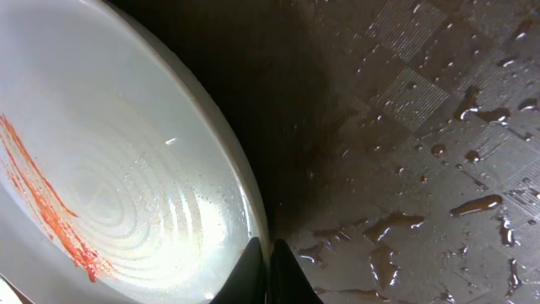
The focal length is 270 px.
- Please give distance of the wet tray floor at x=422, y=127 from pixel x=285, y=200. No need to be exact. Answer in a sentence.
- The 3D distance between the wet tray floor at x=422, y=127 and pixel x=285, y=200 comes to 5 centimetres.
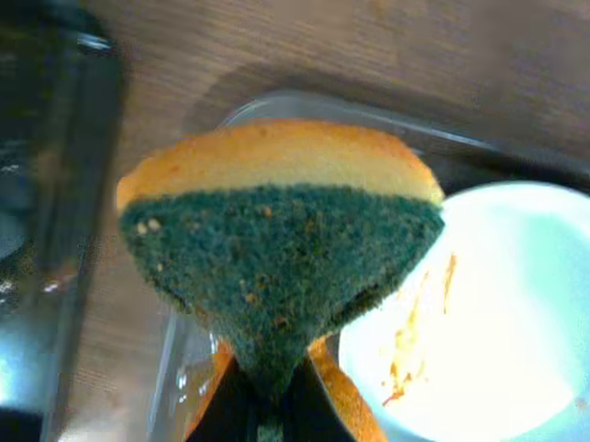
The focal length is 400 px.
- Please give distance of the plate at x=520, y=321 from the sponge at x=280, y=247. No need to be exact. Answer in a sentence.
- The 3D distance between the plate at x=520, y=321 and the sponge at x=280, y=247 comes to 24 centimetres.
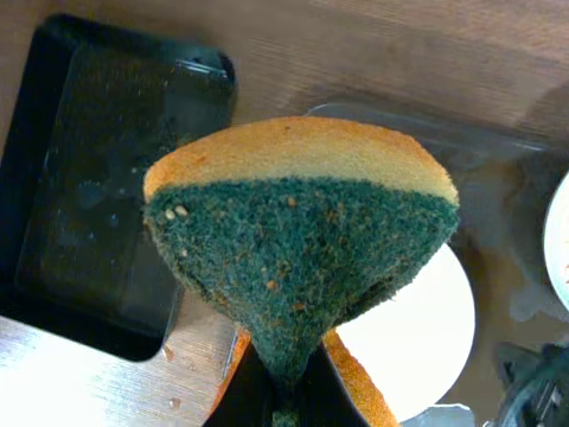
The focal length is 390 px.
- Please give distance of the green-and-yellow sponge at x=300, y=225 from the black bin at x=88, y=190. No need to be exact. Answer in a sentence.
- The 3D distance between the green-and-yellow sponge at x=300, y=225 and the black bin at x=88, y=190 comes to 36 centimetres.
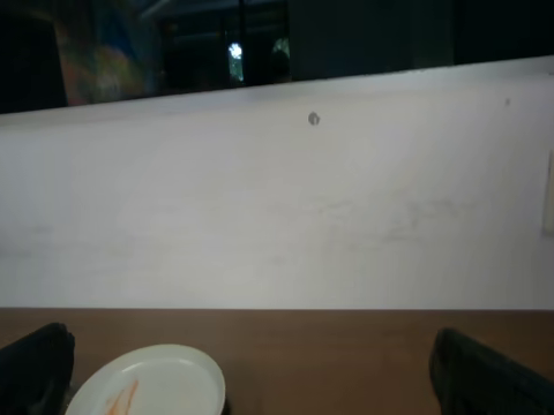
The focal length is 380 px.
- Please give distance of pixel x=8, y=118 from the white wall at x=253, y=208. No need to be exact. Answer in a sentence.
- The 3D distance between pixel x=8, y=118 and the white wall at x=253, y=208 comes to 47 centimetres.
